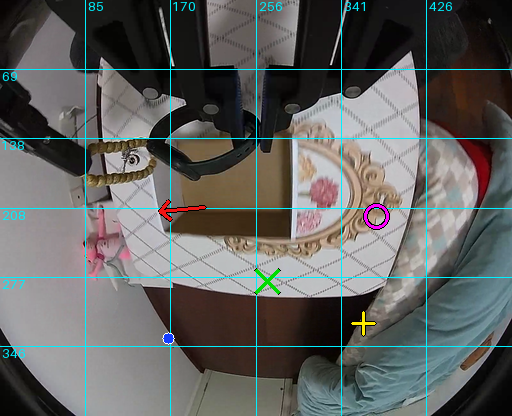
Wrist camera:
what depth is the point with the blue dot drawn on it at 112.3 cm.
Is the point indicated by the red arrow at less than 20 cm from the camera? No.
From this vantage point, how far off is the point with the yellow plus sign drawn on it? 40.1 cm.
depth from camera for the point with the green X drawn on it 34.3 cm.
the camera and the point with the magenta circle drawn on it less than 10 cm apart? No.
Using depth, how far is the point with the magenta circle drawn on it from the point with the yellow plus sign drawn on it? 36.2 cm.
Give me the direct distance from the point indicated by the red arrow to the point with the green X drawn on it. 22.8 cm.
